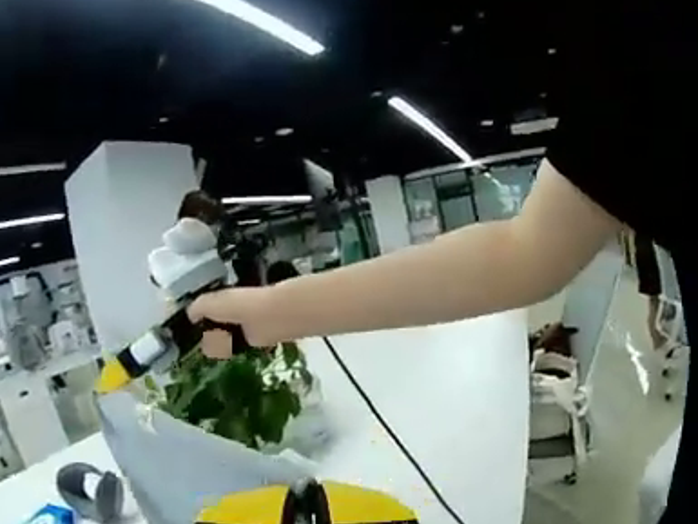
How long would a straight line from the potted plant seen at (x=229, y=394) to the point at (x=425, y=512) be?
39 centimeters
What's the z-distance of the potted plant seen at (x=229, y=394) from the camera?
63 centimeters
Please tell me the depth of the point at (x=354, y=87) as seen from the camera.
357 centimeters
Depth of the point at (x=24, y=171) from the viewer?
280 centimeters
Out of the point at (x=184, y=232) and the point at (x=300, y=69), which one is the farther away?
the point at (x=300, y=69)
Tell me the distance between the camera and the point at (x=200, y=251).
35 centimeters
Quick one: depth of the point at (x=345, y=62)?
310 centimeters
How distant is the point at (x=300, y=69) from the point at (x=345, y=62)?
40 centimeters
